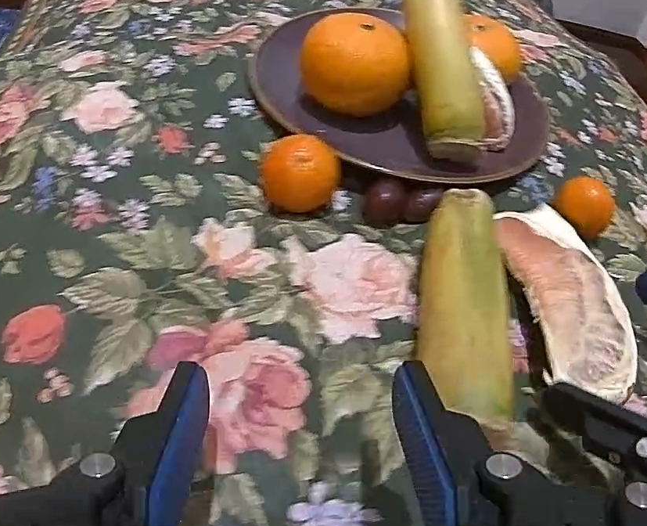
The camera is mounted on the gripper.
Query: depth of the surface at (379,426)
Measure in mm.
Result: approximately 164 mm
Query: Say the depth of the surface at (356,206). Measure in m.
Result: approximately 0.240 m
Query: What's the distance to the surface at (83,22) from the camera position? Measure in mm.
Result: approximately 396 mm
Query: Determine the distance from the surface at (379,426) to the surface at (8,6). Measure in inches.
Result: approximately 38.3 in
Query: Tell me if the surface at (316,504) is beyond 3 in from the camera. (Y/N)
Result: Y
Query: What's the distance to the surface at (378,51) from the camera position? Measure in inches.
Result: approximately 9.5 in
